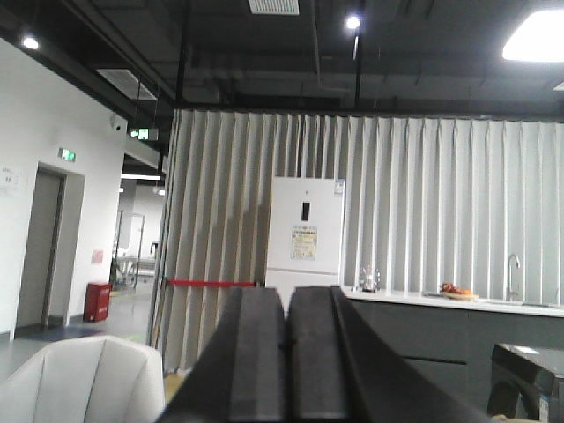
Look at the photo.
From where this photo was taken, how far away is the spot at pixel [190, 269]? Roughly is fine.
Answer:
Around 433 cm
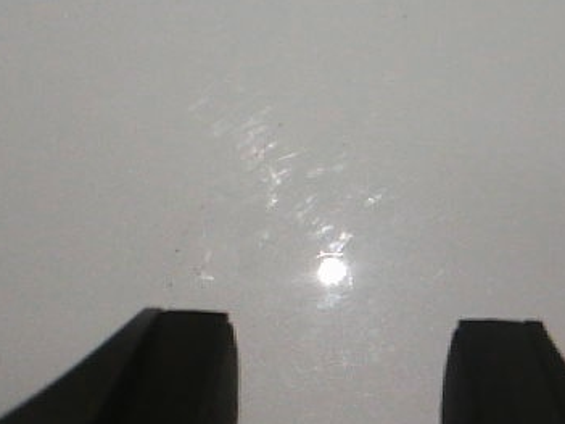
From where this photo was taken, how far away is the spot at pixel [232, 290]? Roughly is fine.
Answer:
Around 41 cm
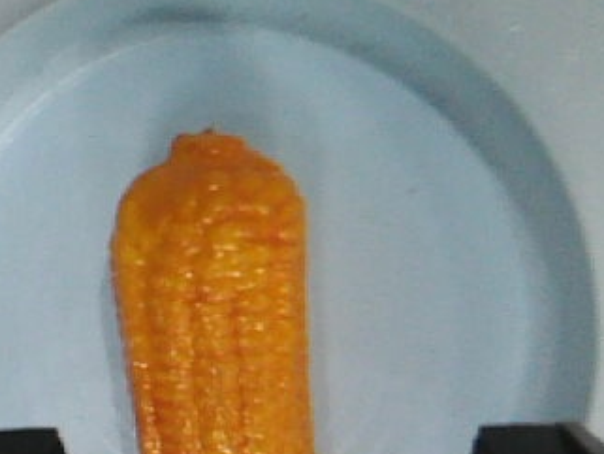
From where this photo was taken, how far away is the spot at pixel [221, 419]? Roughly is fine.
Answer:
Around 20 cm
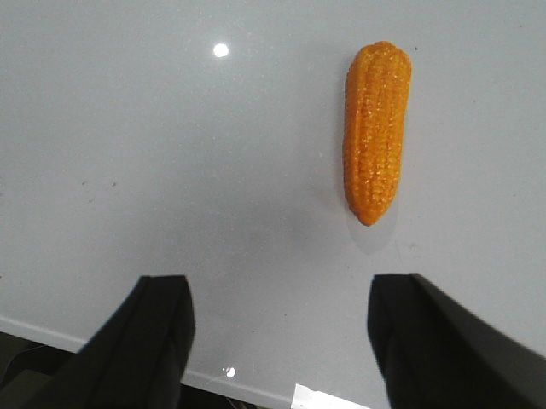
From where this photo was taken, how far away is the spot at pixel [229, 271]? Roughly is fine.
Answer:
Around 31 cm
